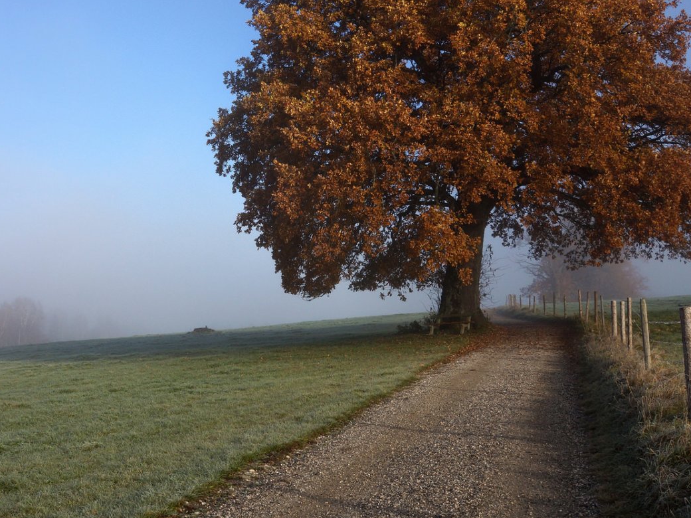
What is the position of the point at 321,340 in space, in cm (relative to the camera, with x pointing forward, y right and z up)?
(3155, -114, -360)

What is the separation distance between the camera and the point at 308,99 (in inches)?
827

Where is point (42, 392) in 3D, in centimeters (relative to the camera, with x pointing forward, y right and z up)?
(1949, -875, -386)

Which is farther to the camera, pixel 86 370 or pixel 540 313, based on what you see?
pixel 540 313

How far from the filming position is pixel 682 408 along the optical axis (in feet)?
33.3

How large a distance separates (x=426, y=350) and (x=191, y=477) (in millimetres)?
14626

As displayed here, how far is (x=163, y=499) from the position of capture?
7984 millimetres

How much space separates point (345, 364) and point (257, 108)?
9101mm

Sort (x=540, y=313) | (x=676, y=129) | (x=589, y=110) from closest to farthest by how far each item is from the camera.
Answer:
1. (x=589, y=110)
2. (x=676, y=129)
3. (x=540, y=313)

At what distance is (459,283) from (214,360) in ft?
34.4

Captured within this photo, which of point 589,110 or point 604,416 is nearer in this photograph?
point 604,416

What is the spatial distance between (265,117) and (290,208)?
3.12 meters

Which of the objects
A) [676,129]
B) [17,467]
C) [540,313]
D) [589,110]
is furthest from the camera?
[540,313]

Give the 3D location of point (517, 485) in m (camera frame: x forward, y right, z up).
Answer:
(8.33, 1.91, -2.54)

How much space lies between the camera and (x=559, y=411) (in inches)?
491

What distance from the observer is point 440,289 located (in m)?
32.1

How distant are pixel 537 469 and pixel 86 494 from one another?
5.58 meters

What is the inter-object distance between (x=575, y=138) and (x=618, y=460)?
50.8 feet

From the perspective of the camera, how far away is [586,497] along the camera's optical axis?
7.94 meters

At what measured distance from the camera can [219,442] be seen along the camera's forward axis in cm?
1083

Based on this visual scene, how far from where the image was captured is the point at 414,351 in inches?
891

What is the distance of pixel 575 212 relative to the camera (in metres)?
28.9

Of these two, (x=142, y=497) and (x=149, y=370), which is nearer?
(x=142, y=497)
